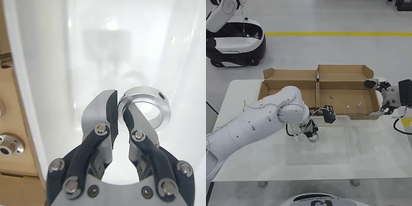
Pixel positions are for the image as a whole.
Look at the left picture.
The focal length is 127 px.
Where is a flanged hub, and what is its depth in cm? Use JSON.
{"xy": [8, 145], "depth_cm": 23.2}
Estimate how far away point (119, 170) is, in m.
0.305
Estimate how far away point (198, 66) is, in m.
0.195
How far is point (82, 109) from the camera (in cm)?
22.3
